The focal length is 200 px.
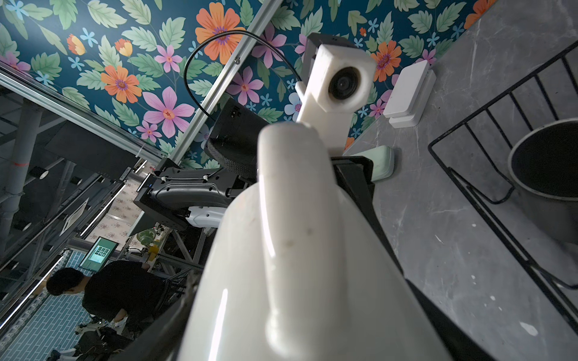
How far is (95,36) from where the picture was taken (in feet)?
1.558

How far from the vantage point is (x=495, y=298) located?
0.253 metres

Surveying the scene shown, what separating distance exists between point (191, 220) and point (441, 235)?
17.44 inches

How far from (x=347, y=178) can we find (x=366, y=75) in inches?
2.44

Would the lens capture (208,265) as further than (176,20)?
No

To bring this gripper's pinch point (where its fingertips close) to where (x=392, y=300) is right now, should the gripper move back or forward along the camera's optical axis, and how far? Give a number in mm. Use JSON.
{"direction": "back", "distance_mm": 28}

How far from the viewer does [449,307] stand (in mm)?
282

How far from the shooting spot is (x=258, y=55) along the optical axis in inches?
21.08

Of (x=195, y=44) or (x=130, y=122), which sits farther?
(x=130, y=122)

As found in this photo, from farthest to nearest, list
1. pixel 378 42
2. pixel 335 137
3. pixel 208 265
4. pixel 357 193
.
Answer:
pixel 378 42
pixel 335 137
pixel 357 193
pixel 208 265

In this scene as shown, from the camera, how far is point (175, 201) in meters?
0.340

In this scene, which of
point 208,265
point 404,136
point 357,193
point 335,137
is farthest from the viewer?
point 404,136

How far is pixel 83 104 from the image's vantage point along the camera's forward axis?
0.547 metres

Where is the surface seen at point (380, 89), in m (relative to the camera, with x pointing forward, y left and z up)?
(0.626, -0.240, 0.246)

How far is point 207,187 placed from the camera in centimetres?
30.3

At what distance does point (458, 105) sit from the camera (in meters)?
0.420

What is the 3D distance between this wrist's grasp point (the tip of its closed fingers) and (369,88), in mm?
115

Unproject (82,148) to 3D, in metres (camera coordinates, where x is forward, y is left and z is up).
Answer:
(0.667, 0.727, 0.081)

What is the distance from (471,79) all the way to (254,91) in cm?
51.8

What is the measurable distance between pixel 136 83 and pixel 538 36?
883 millimetres

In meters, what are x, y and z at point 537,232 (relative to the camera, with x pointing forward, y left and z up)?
(0.253, -0.294, -0.068)

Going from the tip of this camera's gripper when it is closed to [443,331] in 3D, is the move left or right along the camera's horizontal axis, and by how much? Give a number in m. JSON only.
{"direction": "right", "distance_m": 0.048}

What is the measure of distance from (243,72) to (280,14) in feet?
0.527

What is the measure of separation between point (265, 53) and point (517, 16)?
0.552 m

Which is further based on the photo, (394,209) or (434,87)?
(434,87)

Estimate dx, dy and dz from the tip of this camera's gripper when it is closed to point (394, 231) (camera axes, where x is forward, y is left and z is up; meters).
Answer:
(0.300, -0.181, -0.054)

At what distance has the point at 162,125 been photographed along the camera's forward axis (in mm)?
602
